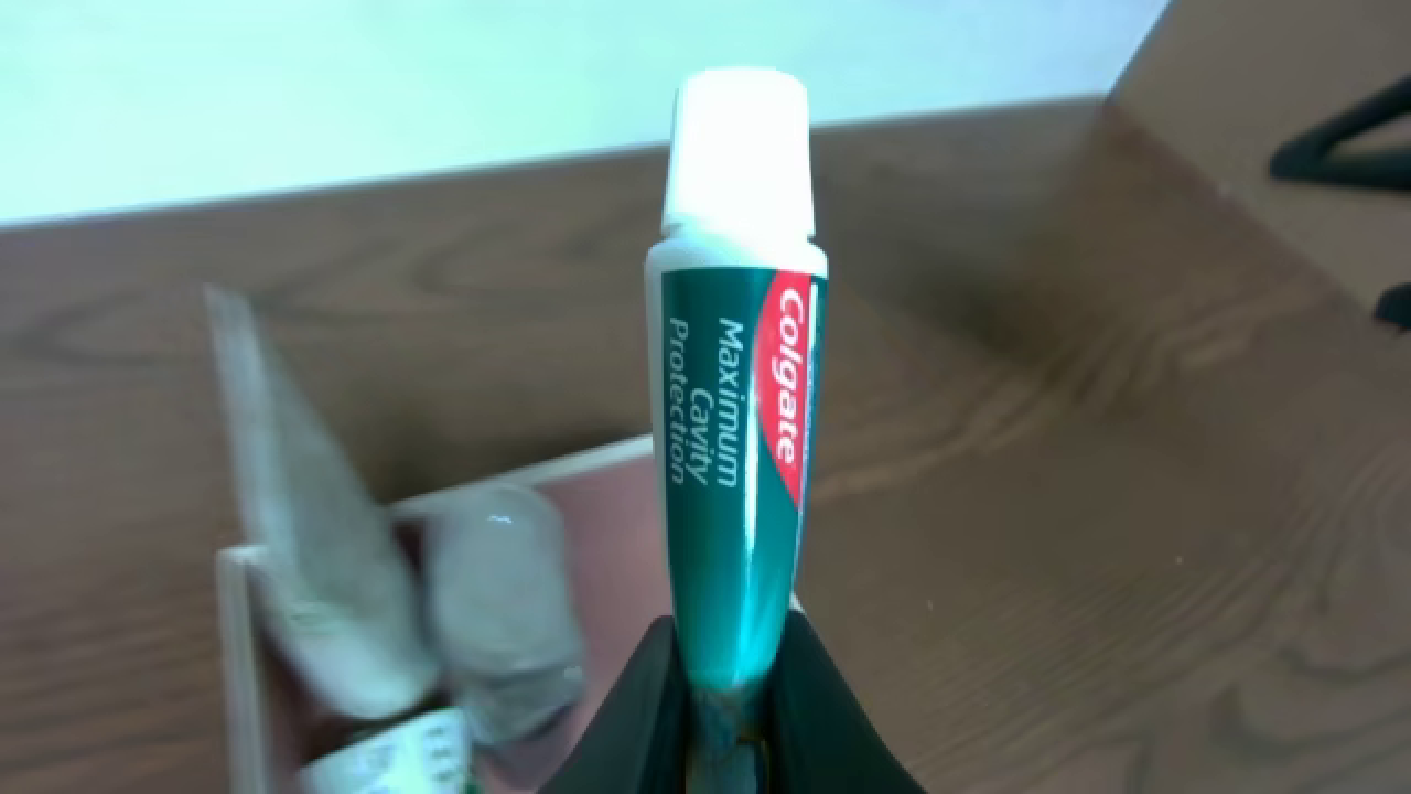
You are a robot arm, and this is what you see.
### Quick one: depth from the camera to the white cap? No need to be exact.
80 millimetres

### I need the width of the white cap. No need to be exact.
16 millimetres

